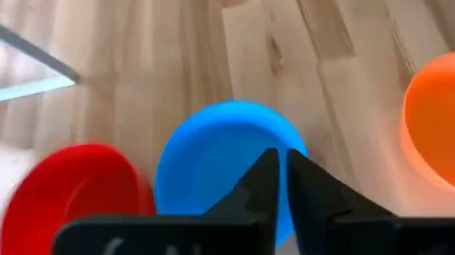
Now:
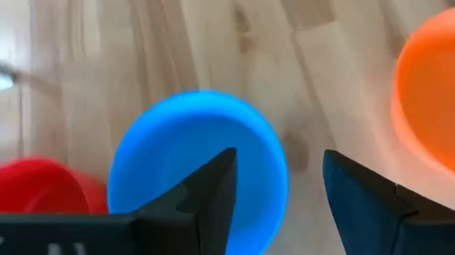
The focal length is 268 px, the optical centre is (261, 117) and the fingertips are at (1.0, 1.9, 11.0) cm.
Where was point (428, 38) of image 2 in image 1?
[433, 74]
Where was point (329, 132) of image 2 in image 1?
[344, 146]
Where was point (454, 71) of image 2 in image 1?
out of view
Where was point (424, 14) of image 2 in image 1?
[430, 55]
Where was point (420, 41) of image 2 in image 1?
[426, 76]
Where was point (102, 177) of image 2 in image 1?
[144, 170]
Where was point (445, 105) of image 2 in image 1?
[446, 133]
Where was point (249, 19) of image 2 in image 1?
[281, 49]
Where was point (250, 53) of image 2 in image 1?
[280, 76]
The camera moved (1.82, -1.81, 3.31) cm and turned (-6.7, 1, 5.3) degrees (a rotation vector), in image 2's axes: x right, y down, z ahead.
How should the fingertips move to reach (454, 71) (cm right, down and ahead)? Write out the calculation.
Same point in image 1: out of view, so can't triangulate
Depth ≈ 18.6 cm
Right of the camera ≈ 13.6 cm
Down from the camera ≈ -3.2 cm
From the fingertips = (right, down, depth) - fingertips = (13.6, -3.2, 18.6) - (1.0, 1.9, 11.0) = (12.6, -5.1, 7.6) cm
Would closing now pinch that exact spot? no
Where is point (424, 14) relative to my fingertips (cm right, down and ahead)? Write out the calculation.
Same point in image 1: (430, 55)
Lens distortion: small
Corrected for the turn = (430, 55) rotated by (6.7, -1, -5.3) degrees = (422, 6)
Disparity in y = 6 - 14 = -8 px, too small to triangulate
Depth ≈ 20.5 cm
Right of the camera ≈ 12.6 cm
Down from the camera ≈ -8.0 cm
From the fingertips = (right, down, depth) - fingertips = (12.6, -8.0, 20.5) - (1.0, 1.9, 11.0) = (11.6, -9.9, 9.5) cm
Would closing now pinch that exact spot? no
